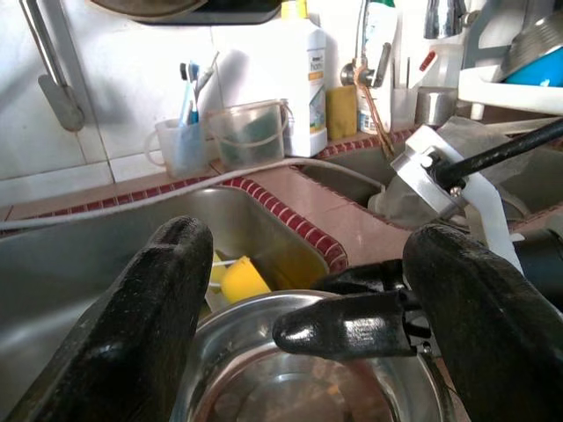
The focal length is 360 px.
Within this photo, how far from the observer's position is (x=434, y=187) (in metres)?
0.166

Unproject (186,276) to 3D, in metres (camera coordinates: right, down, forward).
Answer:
(-0.021, 0.015, 0.077)

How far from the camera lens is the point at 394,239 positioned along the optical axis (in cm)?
34.1

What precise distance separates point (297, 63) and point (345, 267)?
13.65 inches

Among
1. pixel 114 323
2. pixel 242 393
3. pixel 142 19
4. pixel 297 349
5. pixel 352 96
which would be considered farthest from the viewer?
pixel 352 96

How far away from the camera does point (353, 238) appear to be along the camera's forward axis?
0.348 m

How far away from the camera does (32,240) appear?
0.443 metres

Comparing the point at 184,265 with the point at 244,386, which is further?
the point at 244,386

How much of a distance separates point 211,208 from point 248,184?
0.234ft

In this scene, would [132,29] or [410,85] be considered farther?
[410,85]

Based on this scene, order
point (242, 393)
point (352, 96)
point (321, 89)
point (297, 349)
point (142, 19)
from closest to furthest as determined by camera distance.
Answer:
point (297, 349)
point (242, 393)
point (142, 19)
point (321, 89)
point (352, 96)

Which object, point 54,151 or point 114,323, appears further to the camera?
point 54,151

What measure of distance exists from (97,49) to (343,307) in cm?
49.3

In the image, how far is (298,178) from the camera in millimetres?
506

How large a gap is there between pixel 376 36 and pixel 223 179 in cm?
38.3

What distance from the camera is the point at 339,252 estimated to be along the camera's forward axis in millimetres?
331

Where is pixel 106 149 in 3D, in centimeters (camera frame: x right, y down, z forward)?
(-26.6, -8.8, 52.9)

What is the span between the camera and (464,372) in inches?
2.94

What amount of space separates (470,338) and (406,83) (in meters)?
0.681

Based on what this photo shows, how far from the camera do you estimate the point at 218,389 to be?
21.5cm

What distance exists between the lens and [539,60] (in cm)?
65.1

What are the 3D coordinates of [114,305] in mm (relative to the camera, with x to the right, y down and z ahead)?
(-29, 17, 61)

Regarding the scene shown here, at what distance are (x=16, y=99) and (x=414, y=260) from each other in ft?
1.792
